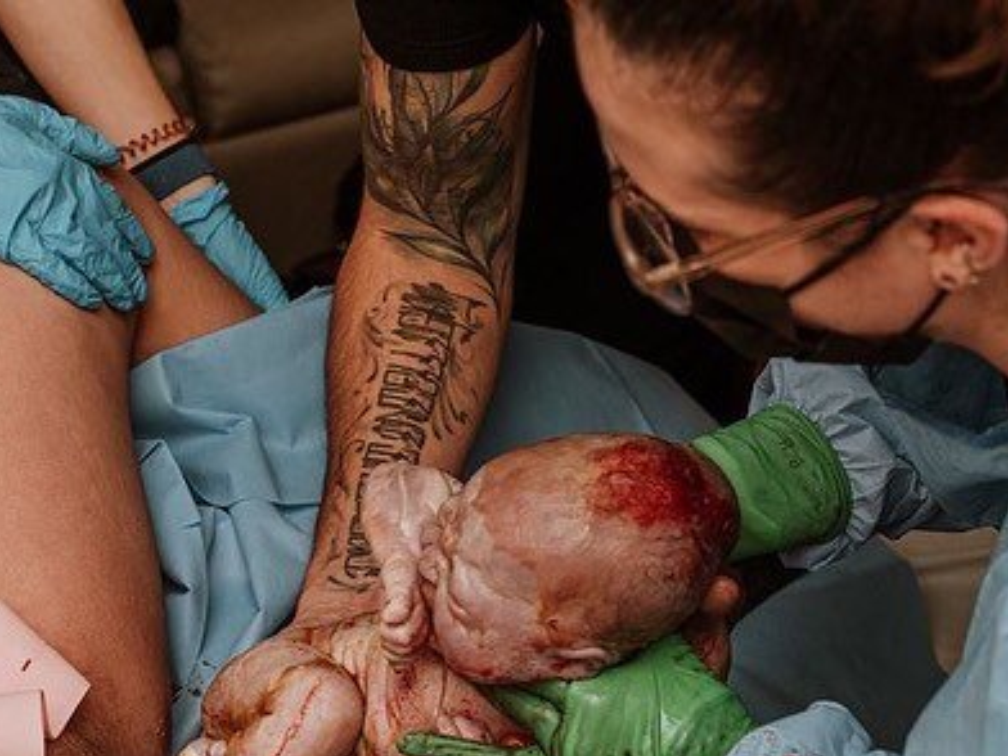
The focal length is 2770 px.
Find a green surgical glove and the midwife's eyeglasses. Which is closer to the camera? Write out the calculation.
Green surgical glove: at (603, 747), depth ≈ 143.8 cm
Midwife's eyeglasses: at (682, 255), depth ≈ 121.5 cm
Depths: 121.5 < 143.8
Answer: midwife's eyeglasses
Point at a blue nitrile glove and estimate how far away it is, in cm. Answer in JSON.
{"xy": [11, 186], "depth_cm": 153.7}
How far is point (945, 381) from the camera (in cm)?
140.3
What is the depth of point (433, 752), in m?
1.45
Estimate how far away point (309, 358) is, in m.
1.68
